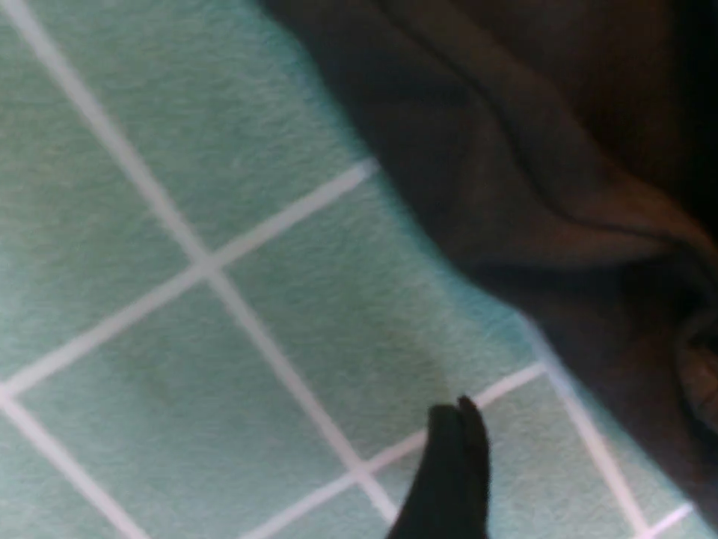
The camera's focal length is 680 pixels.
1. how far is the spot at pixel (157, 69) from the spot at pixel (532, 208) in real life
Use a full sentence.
A string stretched from the spot at pixel (532, 208) to the spot at pixel (157, 69) would measure 6.4 centimeters.
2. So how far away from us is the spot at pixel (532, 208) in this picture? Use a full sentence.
The distance from the camera to the spot at pixel (532, 208) is 11.5 centimeters.
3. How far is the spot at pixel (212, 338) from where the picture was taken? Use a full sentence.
From the lens, the spot at pixel (212, 338) is about 12.0 centimeters away.
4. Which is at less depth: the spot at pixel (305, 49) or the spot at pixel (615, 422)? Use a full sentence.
In this photo, of the spot at pixel (305, 49) and the spot at pixel (615, 422), the one closer to the camera is the spot at pixel (305, 49).
